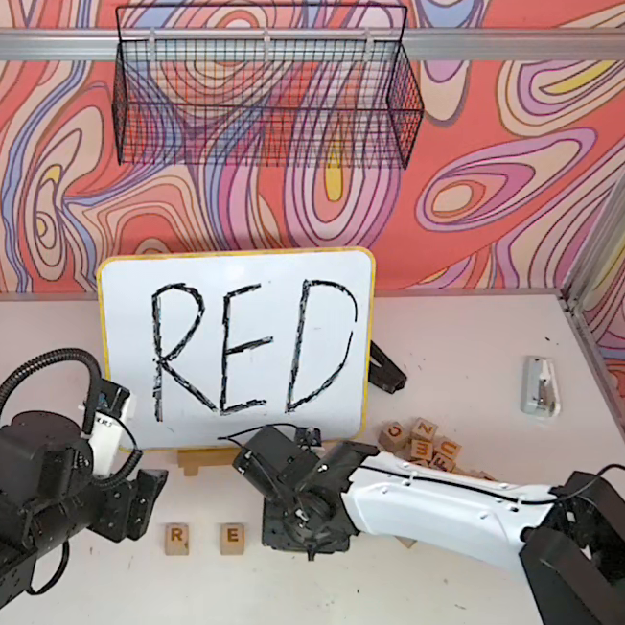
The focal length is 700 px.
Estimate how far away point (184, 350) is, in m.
0.913
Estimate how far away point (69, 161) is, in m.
1.070
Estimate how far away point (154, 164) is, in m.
1.084
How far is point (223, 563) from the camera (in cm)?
91.8
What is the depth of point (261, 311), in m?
0.892
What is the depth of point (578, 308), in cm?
126.3
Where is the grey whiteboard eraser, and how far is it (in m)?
(541, 379), 1.086 m
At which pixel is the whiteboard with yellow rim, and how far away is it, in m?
(202, 349), 0.912 m
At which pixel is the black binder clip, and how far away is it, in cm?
(385, 372), 109.6 cm
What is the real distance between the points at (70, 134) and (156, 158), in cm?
13.2
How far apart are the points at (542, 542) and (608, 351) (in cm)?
84.1
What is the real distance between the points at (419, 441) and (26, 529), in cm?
63.6
